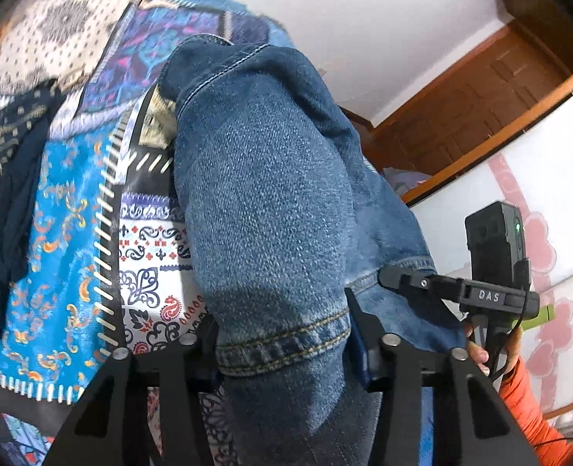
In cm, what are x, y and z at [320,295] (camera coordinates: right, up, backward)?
(1.2, -2.2, -8.2)

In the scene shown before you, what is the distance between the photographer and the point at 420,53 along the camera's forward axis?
1210 mm

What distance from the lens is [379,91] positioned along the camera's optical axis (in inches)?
63.35

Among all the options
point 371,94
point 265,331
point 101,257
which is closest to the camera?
point 265,331

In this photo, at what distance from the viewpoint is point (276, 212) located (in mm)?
88

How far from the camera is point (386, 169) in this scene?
1.559 meters

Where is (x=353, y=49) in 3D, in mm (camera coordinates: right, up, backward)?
(434, 1209, -1173)

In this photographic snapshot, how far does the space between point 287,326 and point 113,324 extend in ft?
0.369

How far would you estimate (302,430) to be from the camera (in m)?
0.067

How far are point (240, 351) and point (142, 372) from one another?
0.124ft

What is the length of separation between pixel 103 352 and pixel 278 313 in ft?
0.384

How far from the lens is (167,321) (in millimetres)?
128

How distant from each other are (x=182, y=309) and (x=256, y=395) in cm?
8.5

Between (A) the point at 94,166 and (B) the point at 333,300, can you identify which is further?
(A) the point at 94,166

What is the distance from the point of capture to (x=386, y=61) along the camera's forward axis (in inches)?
51.19

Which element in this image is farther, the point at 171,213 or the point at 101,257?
the point at 171,213

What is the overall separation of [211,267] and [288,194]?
0.042 metres

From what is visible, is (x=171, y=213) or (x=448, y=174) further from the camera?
(x=448, y=174)

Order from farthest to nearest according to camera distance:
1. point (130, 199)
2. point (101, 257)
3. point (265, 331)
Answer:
point (130, 199)
point (101, 257)
point (265, 331)

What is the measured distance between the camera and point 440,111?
1404 mm

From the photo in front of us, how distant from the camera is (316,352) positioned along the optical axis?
0.075 meters

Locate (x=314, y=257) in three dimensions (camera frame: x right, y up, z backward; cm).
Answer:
(1.0, -0.9, -8.6)

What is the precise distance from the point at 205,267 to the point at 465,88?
211.7 centimetres
